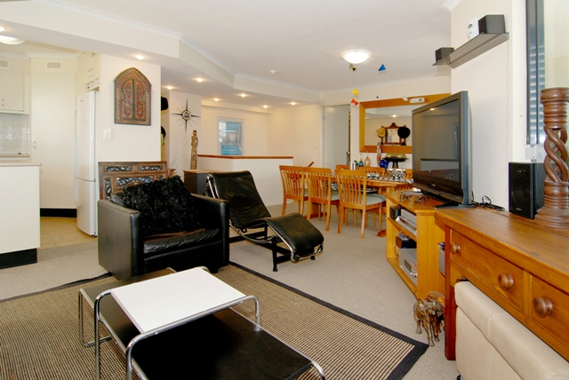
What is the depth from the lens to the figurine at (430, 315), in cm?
171.0
